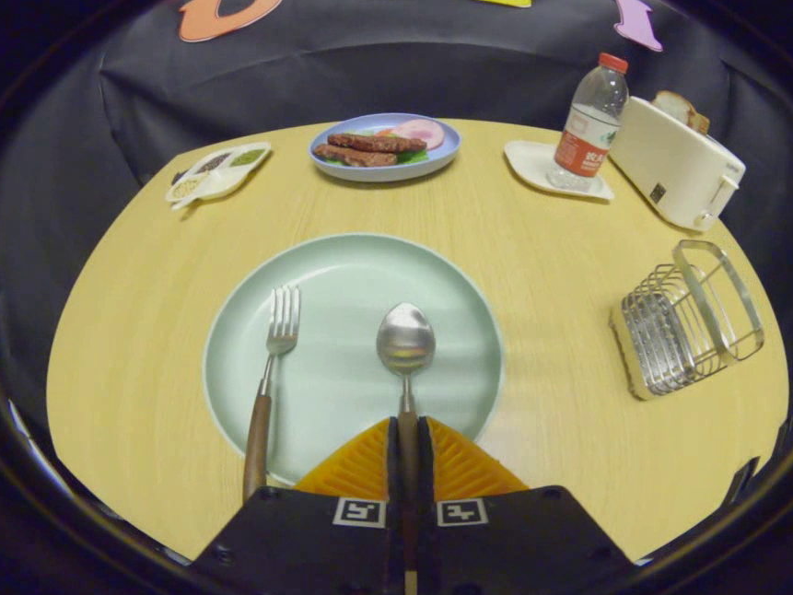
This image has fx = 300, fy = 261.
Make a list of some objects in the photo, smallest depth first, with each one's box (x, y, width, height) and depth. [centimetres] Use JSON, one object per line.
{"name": "light green plate", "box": [204, 234, 299, 250], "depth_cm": 18.7}
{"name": "fork with brown handle", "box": [243, 286, 57, 215], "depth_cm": 20.2}
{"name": "plastic water bottle", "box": [547, 53, 81, 139], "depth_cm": 22.0}
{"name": "blue oval plate", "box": [308, 112, 153, 70], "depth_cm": 30.6}
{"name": "white divided sauce dish", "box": [166, 142, 106, 68], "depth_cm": 32.7}
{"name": "pink ham slice", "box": [391, 119, 53, 31], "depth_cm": 38.0}

